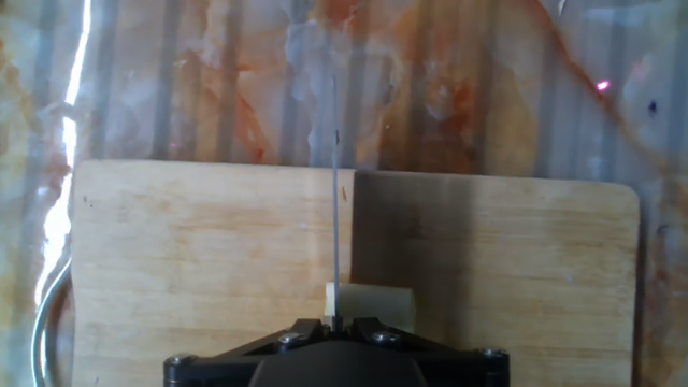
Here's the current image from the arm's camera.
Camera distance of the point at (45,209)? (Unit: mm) 308
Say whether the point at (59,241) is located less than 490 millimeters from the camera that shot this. yes
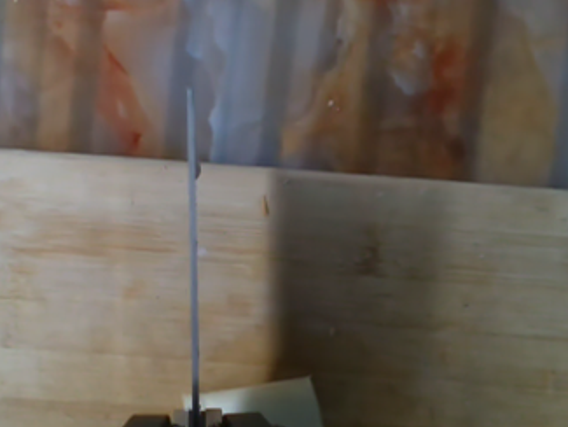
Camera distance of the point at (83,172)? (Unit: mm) 304
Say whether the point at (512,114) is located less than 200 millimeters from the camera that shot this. no
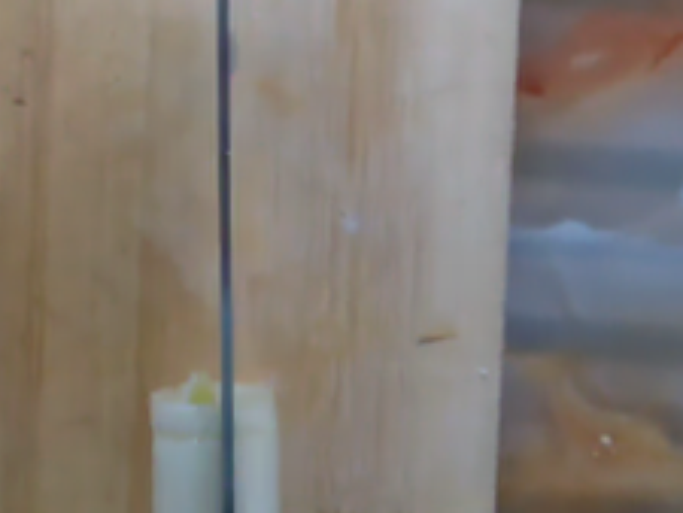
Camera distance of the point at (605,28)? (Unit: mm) 312
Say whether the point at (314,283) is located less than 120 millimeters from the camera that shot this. no
